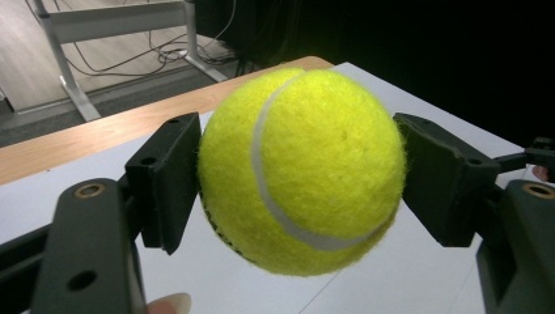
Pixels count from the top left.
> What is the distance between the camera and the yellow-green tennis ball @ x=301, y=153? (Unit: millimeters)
roughly 61 millimeters
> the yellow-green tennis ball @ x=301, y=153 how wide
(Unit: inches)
roughly 2.1 inches
